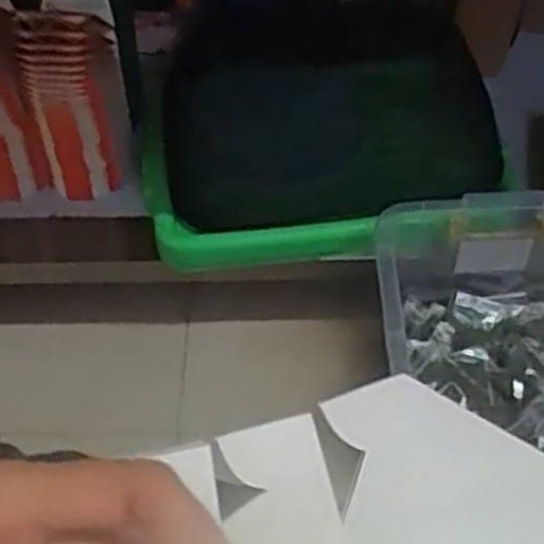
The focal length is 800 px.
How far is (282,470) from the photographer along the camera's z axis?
408mm

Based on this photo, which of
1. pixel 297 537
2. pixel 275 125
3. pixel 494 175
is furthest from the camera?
pixel 275 125

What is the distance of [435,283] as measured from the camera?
3.635ft

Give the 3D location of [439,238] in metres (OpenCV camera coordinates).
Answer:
(0.221, -0.045, 1.048)

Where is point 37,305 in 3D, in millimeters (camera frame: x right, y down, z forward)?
(-329, 47, 1130)

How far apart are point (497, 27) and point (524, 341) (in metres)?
0.51

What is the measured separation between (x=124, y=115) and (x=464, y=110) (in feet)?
1.64

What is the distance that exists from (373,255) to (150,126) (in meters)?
0.40

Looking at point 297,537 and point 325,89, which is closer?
point 297,537

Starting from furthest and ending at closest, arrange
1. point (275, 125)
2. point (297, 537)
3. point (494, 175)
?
1. point (275, 125)
2. point (494, 175)
3. point (297, 537)

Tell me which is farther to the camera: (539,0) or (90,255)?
(539,0)

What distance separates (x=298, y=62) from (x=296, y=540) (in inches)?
36.00

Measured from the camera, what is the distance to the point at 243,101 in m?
1.20

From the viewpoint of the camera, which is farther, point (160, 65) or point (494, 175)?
point (160, 65)

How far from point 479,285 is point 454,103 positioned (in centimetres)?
26.3

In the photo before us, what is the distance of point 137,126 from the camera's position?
3.932 feet

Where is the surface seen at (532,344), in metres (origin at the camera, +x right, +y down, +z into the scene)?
(0.348, 0.095, 1.066)

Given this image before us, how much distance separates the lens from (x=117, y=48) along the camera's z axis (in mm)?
1127

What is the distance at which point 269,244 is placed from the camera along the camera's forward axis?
105.9 centimetres

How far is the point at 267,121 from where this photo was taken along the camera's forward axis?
1194mm

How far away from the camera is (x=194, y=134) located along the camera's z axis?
3.911 ft

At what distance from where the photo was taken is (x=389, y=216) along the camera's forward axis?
3.402 feet

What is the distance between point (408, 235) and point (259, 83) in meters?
0.35
